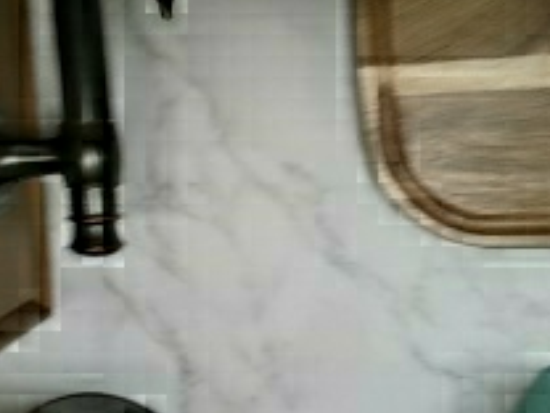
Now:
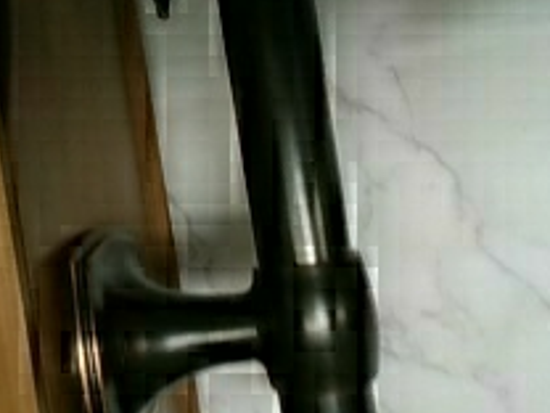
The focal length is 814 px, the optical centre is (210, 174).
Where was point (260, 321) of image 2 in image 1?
[60, 152]
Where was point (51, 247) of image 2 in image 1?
out of view
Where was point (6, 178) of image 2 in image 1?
out of view
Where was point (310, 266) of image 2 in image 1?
[87, 124]
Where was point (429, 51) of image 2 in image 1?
[203, 23]
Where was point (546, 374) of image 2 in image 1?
[255, 226]
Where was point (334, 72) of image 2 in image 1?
[146, 30]
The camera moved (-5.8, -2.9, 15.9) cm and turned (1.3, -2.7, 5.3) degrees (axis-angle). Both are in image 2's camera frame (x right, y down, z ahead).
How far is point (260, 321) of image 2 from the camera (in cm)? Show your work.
Match in image 1: (60, 152)
Lens distortion: small
With the camera's turn undone = (60, 152) rotated by (-1.3, 2.7, -5.3) degrees = (99, 183)
Shift in x = 99 − 260 = -161 px
Pixels from centre = 99 − 210 = -111 px
Depth = (focal length × move right − pixels from centre × move ahead) ÷ shift = (814 × (-5.8) − (-111) × 15.9) ÷ (-161) = (-4721.2 − (-1764.9)) ÷ (-161) = -2956.3 ÷ (-161) = 18.4 cm
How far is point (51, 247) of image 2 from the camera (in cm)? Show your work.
Match in image 1: out of view, so can't triangulate
Estimated depth ≈ 16.2 cm
